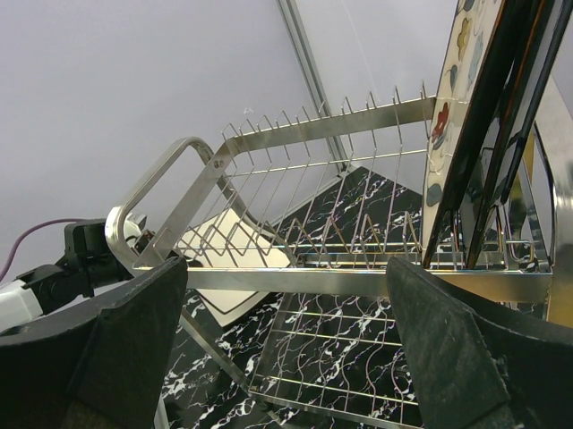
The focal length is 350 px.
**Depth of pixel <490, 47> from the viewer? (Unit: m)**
Around 0.148 m.

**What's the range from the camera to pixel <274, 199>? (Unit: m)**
Around 1.020 m.

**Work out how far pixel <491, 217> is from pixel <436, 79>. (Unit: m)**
Around 0.428 m.

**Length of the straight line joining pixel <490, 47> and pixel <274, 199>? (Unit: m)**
Around 0.883 m.

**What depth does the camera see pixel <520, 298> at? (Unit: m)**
Around 0.219 m.

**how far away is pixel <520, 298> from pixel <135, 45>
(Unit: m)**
Around 0.784 m.

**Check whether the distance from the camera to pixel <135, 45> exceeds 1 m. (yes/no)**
No.

